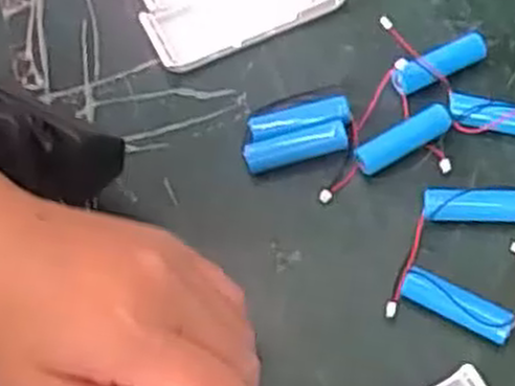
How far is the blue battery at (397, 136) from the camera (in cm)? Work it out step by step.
Edges: (358, 166), (449, 113)
True size ≈ 5.1 cm
Size in pixels = √((449 - 358)² + (166 - 113)²) = 105 px
Focal length ≈ 820 px
Depth = focal length · true size / size in pixels = 820 · 5.1 / 105 = 39.8 cm
